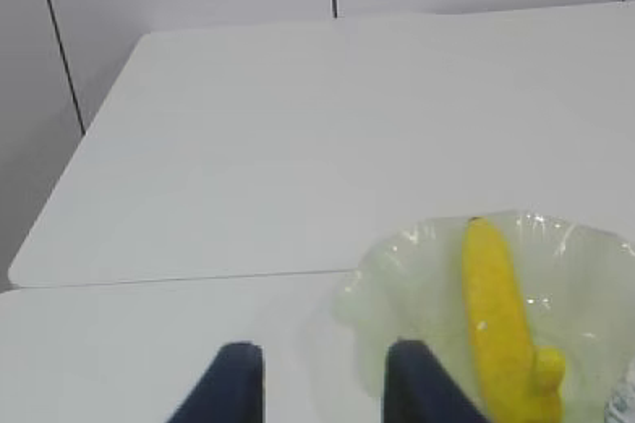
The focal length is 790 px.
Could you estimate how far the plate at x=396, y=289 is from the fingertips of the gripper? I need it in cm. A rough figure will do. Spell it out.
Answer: forty-four centimetres
